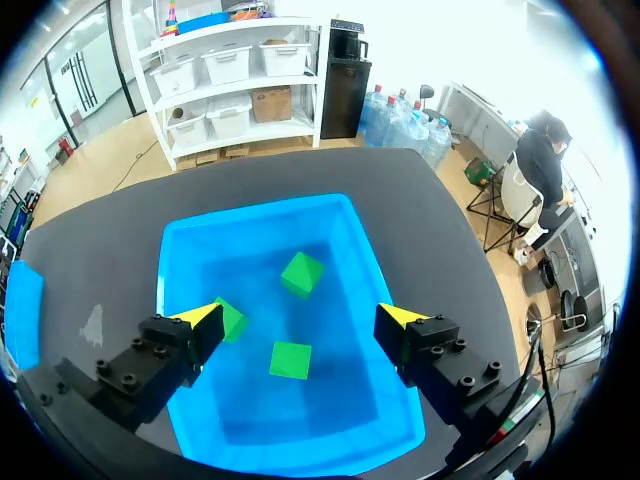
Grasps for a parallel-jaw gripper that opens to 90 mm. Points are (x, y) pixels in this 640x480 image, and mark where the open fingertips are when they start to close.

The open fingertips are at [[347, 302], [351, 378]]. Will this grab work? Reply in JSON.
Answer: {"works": false, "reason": "misses"}

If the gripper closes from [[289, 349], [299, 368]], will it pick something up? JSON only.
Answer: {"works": false, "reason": "too_narrow"}

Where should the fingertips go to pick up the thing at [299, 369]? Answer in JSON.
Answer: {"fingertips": [[263, 354], [320, 363]]}

